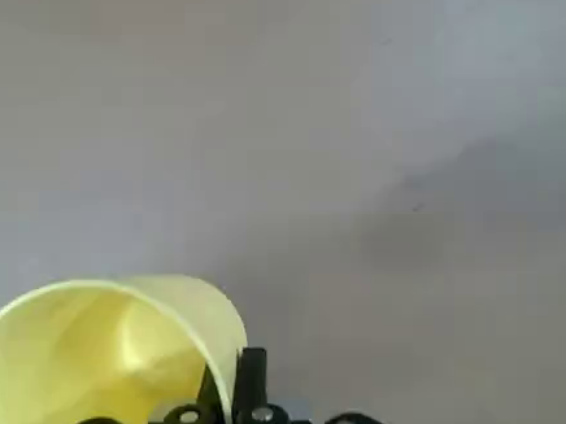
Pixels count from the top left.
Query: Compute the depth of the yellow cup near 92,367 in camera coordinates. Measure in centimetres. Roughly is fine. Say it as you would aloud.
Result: Nineteen centimetres.
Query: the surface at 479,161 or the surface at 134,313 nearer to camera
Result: The surface at 134,313.
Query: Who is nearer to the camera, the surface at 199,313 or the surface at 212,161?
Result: The surface at 199,313.
